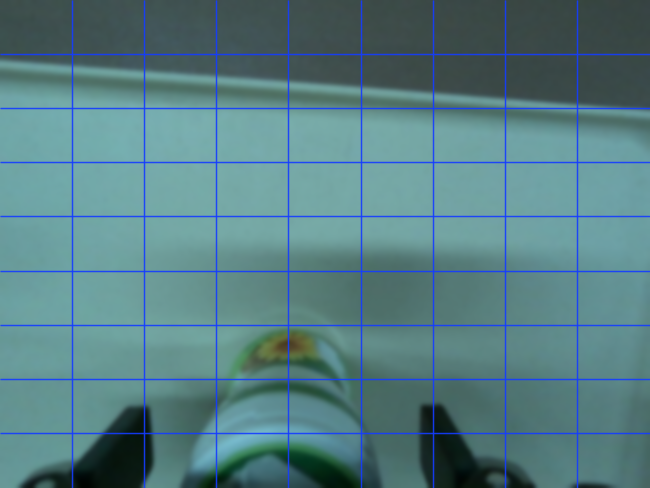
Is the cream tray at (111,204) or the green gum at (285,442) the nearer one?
The green gum.

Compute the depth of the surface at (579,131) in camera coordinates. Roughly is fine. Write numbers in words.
One hundred eighty-eight millimetres.

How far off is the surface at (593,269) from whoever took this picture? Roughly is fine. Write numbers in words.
One hundred ninety-five millimetres.

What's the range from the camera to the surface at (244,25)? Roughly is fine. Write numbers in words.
One hundred seventy-eight millimetres.

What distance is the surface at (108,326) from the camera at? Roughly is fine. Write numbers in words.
One hundred eighty-eight millimetres.

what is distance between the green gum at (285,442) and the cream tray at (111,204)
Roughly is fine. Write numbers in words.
One hundred twenty-three millimetres.

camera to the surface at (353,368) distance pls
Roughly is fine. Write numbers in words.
One hundred ninety-five millimetres.

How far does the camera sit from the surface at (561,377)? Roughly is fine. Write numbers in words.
Two hundred one millimetres.

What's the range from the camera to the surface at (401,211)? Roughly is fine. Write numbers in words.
One hundred eighty-eight millimetres.

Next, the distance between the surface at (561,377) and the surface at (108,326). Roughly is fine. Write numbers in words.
One hundred ninety-six millimetres.

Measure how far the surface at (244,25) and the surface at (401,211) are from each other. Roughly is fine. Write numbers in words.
Ninety-five millimetres.

